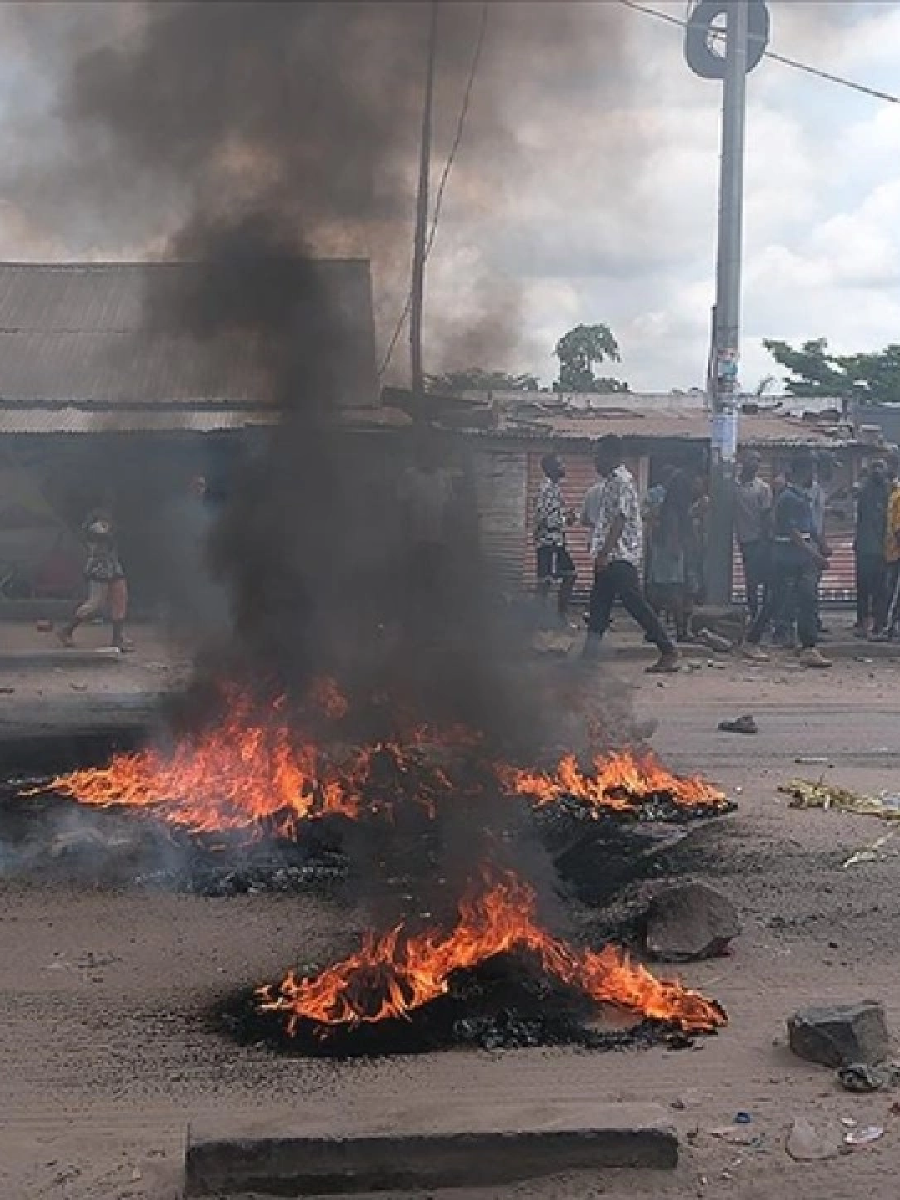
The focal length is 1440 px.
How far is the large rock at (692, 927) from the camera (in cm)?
473.4
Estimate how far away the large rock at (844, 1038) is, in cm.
380.1
